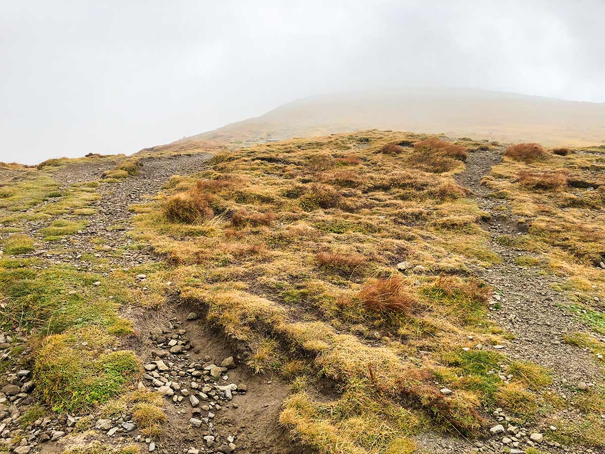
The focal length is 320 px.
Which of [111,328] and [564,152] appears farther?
[564,152]

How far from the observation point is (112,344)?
788cm

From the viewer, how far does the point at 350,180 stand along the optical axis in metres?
23.2

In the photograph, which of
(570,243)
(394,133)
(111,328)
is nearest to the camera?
(111,328)

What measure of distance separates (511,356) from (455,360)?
4.85ft

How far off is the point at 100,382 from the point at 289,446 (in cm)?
422

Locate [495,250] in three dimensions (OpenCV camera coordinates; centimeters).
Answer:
(848, 105, 1405)

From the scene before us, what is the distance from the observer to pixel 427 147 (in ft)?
100

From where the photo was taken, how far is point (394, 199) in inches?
808

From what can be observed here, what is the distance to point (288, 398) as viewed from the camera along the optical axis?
6801 millimetres

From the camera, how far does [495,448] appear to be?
19.4 feet

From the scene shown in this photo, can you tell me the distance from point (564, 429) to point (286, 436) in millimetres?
5333

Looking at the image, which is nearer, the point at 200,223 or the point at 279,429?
the point at 279,429

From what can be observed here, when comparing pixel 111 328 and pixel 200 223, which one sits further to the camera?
pixel 200 223

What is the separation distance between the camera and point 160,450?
5.73 metres

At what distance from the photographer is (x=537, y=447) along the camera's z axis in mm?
5879

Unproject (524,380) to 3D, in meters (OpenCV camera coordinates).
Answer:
(5.03, 3.48, 7.25)

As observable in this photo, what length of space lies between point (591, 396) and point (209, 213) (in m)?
15.9

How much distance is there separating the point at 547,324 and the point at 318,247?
806 centimetres

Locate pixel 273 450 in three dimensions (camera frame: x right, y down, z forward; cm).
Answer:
(-54, 410, 588)

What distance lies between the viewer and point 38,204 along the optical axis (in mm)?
18500

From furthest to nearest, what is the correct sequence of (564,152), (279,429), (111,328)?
(564,152), (111,328), (279,429)

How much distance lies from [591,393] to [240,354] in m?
7.88
